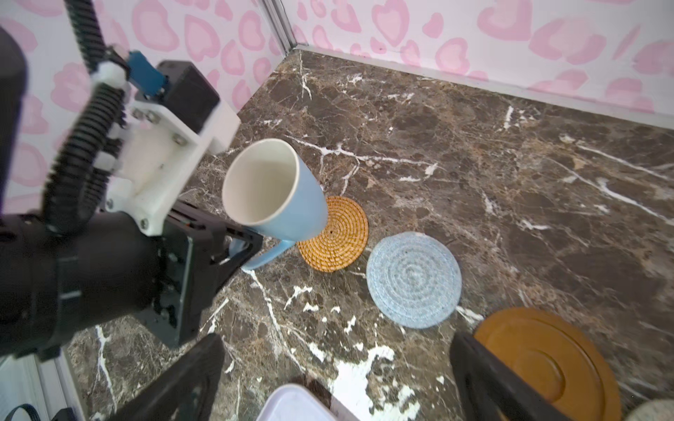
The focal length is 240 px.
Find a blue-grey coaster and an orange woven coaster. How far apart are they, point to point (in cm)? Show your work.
Blue-grey coaster: at (413, 279), depth ≈ 28.0 cm
Orange woven coaster: at (334, 233), depth ≈ 33.6 cm
Offset in the image plane ≈ 10.5 cm
Depth offset = 33.6 − 28.0 = 5.6 cm
Straight-line distance = √(offset in the image plane² + depth offset²) = √(10.5² + 5.6²) = 11.9 cm
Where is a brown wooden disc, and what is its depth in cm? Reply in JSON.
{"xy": [547, 360], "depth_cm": 21.9}
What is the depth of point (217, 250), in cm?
14.4
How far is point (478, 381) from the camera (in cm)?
7.6
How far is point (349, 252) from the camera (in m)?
0.319
